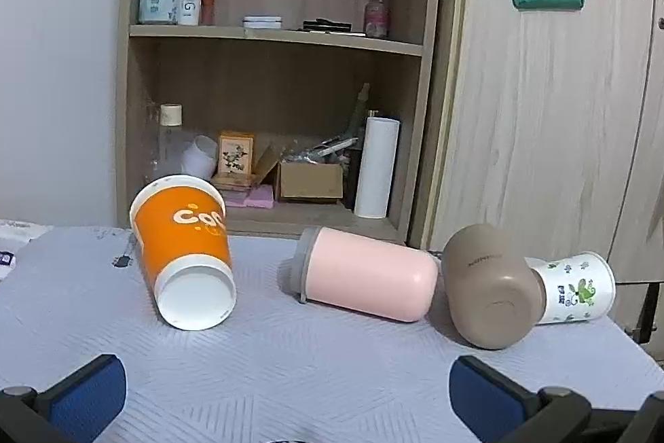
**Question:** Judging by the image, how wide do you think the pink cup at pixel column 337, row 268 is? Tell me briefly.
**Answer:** 5.8 centimetres

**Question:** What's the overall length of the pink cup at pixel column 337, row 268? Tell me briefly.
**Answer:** Maybe 11.5 centimetres.

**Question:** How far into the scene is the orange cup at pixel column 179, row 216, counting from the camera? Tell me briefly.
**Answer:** Maybe 39.9 centimetres.

